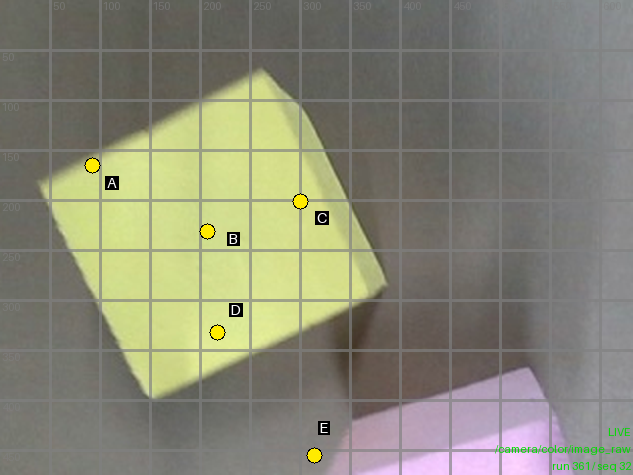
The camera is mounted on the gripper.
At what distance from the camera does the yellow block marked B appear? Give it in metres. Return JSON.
{"result_m": 0.193}
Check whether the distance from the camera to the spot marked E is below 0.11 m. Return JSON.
{"result": false}
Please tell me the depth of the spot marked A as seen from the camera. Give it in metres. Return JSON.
{"result_m": 0.198}
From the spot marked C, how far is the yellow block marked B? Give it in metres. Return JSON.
{"result_m": 0.023}
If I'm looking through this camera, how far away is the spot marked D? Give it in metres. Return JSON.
{"result_m": 0.193}
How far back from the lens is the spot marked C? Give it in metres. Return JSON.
{"result_m": 0.190}
